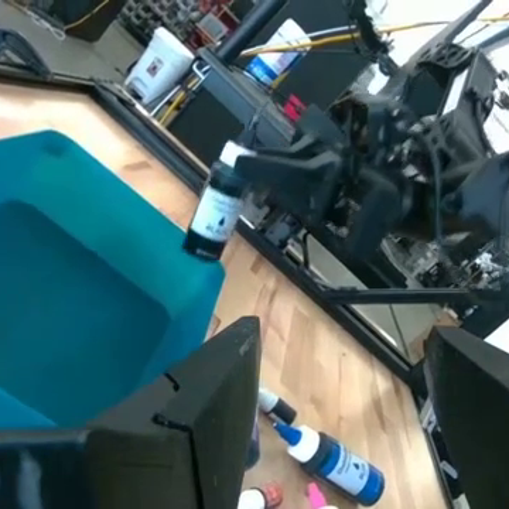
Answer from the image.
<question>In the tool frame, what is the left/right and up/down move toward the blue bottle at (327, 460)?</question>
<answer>0.6 centimeters right, 21.4 centimeters down</answer>
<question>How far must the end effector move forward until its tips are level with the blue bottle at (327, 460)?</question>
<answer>18.5 centimeters</answer>
